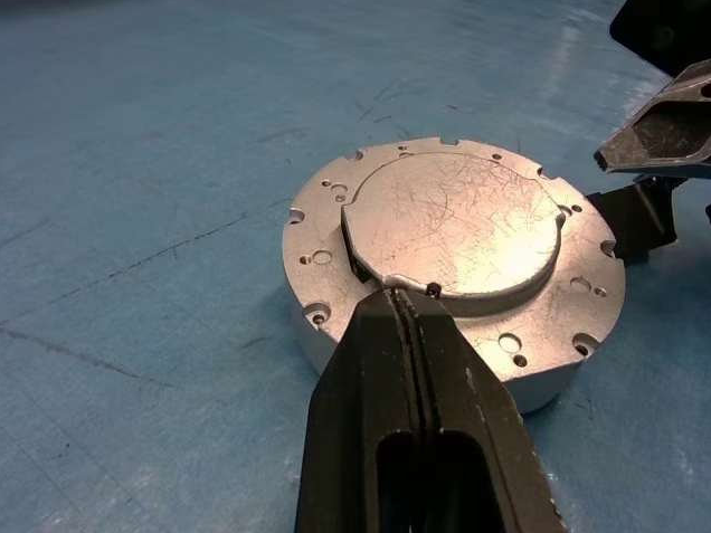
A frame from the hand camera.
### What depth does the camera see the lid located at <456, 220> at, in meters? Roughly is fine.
0.12 m.

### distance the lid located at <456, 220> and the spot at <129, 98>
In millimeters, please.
240 mm.

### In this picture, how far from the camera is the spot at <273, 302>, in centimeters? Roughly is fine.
15 cm.

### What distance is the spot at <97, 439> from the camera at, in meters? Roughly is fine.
0.11 m.

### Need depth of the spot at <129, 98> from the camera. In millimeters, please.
268 mm.

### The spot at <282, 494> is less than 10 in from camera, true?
Yes.

